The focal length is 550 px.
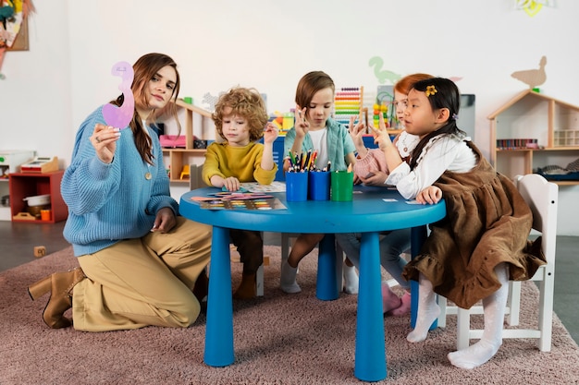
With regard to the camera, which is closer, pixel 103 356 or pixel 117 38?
pixel 103 356

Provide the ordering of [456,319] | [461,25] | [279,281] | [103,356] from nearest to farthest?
[103,356]
[456,319]
[279,281]
[461,25]

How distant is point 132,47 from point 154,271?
311cm

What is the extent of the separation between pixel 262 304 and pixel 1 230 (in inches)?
111

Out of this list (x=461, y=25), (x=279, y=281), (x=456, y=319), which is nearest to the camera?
(x=456, y=319)

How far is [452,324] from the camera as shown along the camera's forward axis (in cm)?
217

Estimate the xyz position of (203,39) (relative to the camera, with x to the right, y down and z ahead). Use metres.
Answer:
(-0.71, -1.27, 4.57)

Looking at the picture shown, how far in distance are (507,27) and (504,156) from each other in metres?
0.96

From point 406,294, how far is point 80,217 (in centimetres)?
133

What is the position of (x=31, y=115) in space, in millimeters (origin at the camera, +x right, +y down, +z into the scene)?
(-2284, -681, 4910)

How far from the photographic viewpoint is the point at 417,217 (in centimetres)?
161

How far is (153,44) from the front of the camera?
15.3 feet

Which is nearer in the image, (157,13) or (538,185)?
(538,185)

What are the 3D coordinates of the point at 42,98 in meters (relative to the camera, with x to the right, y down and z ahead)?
(-2.18, -0.83, 4.88)

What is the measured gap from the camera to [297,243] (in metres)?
2.43

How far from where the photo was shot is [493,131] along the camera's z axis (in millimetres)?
4074

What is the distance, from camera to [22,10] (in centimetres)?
483

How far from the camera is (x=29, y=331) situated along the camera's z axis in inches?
81.7

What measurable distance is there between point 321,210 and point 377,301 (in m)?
0.32

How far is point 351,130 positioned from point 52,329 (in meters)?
1.37

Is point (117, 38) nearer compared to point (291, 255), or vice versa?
point (291, 255)

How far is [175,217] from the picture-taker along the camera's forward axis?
7.51 feet

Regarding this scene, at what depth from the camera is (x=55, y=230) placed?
427cm
